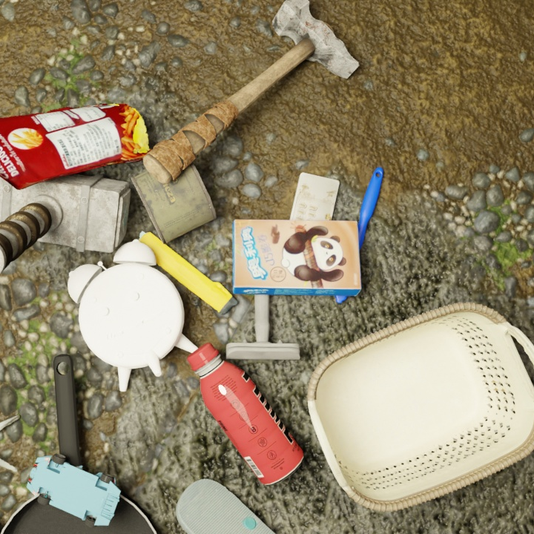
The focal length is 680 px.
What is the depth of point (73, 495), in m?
0.77
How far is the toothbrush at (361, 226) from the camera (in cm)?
85.6
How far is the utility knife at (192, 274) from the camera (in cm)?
85.5
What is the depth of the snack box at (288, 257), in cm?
82.3
